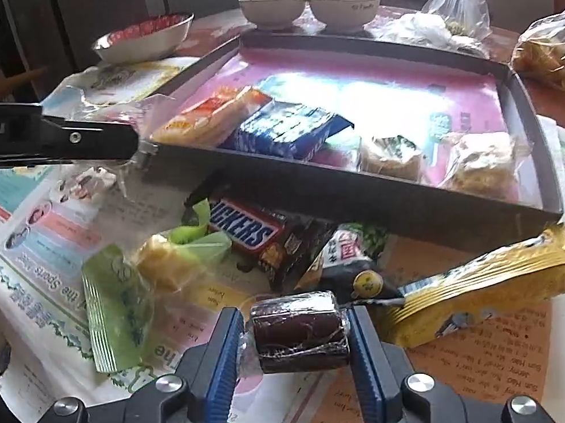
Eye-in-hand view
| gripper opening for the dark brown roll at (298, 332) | 3.0 centimeters. |
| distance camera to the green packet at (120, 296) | 17.3 centimeters. |
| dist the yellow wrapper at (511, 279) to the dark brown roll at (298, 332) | 8.9 centimeters. |
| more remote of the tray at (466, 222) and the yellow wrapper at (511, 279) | The tray. |
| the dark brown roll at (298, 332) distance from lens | 10.7 centimeters. |
